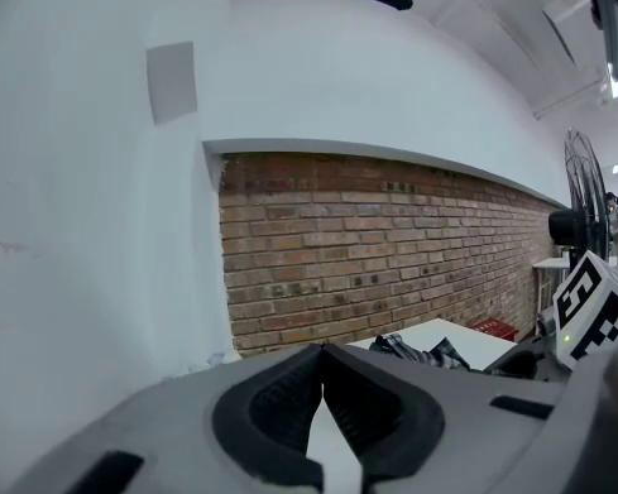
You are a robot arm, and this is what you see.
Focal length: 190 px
farther from lens, the surface at (153, 303) or the surface at (252, 303) - The surface at (252, 303)
depth to the surface at (450, 96) - 784 millimeters
depth at the surface at (434, 292) - 813 millimeters
depth order the surface at (264, 273) vs the surface at (463, 339) - farther - The surface at (264, 273)
the surface at (274, 173) depth estimate - 709 millimeters
